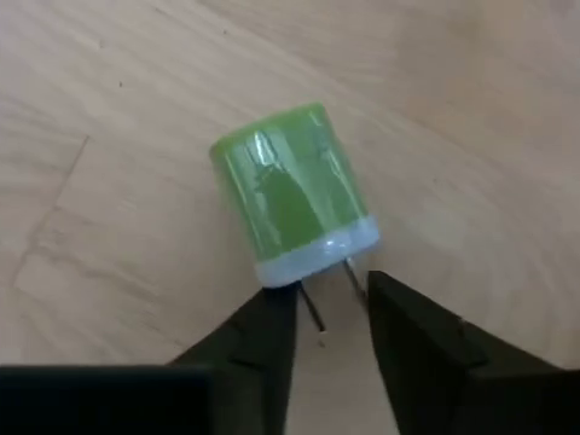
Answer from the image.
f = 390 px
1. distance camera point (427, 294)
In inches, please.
about 4.5in
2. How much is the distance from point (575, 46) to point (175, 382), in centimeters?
about 14.6cm
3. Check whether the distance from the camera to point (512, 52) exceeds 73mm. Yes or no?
yes
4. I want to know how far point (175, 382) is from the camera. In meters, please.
about 0.035m
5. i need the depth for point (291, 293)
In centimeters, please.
about 8.9cm
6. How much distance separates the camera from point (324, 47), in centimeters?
about 11.5cm
